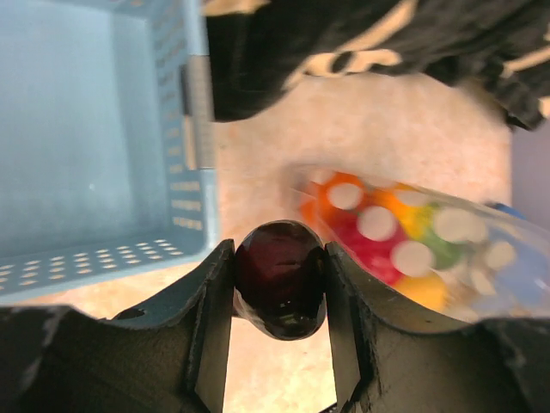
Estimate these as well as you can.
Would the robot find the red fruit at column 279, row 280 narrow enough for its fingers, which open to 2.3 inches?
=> yes
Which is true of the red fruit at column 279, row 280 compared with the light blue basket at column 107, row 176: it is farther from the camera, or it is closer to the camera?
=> closer
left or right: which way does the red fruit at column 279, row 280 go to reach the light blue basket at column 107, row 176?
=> left
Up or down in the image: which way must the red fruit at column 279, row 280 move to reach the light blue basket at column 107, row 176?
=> up
